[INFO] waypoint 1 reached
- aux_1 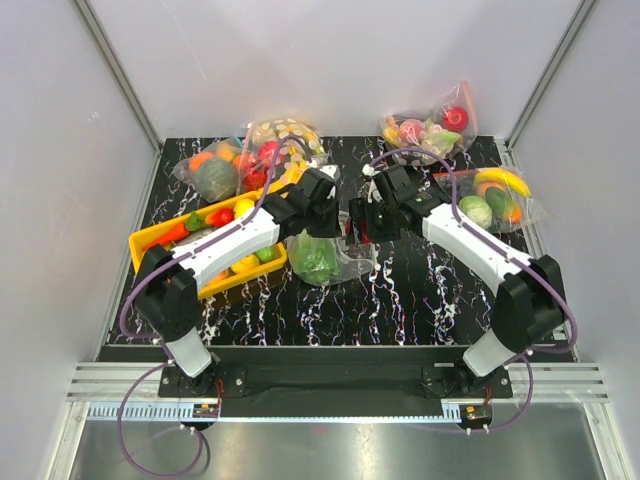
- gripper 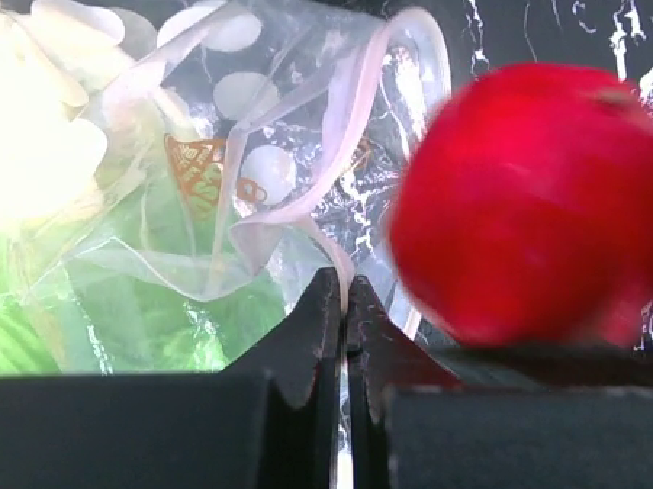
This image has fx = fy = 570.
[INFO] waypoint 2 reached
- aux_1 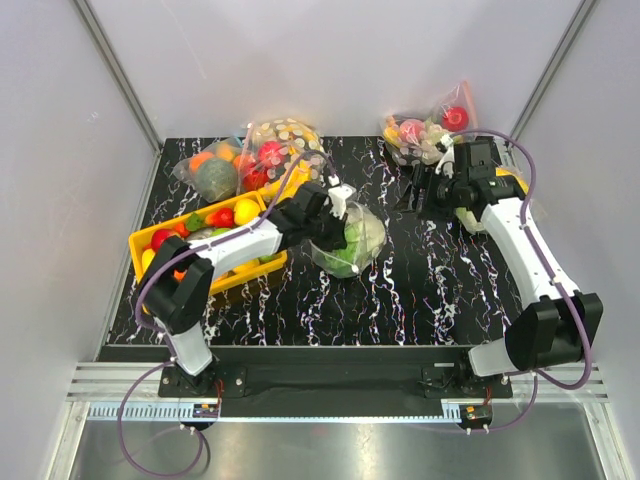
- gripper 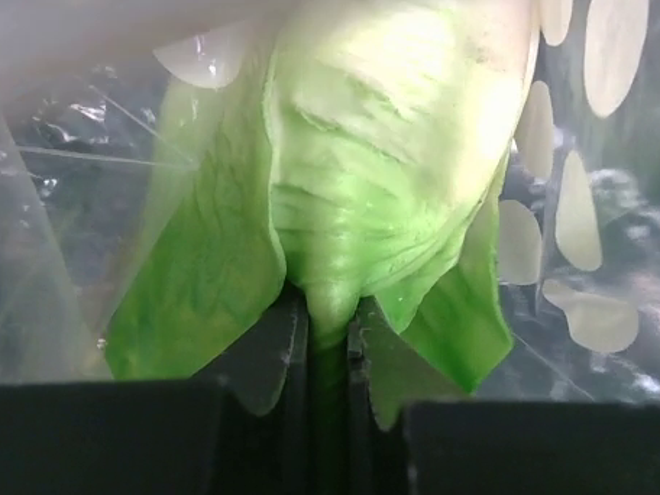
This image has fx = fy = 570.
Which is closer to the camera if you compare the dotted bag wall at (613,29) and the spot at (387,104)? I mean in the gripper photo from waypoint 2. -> spot at (387,104)
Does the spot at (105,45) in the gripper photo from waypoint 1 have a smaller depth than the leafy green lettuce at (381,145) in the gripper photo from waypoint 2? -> no
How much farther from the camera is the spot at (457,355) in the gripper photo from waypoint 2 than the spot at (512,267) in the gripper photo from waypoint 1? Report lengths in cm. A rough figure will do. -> 5
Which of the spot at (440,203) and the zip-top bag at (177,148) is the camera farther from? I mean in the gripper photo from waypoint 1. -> zip-top bag at (177,148)
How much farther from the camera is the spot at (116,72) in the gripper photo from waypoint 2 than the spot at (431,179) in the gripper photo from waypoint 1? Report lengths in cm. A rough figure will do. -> 8
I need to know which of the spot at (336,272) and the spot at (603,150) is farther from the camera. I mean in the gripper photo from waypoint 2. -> spot at (603,150)
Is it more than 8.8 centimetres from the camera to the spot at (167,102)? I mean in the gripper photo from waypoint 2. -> yes
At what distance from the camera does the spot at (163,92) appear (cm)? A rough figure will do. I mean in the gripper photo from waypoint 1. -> 23
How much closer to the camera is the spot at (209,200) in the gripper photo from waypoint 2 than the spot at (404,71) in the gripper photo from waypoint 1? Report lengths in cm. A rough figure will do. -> 15
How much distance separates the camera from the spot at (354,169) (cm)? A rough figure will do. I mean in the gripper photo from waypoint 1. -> 29
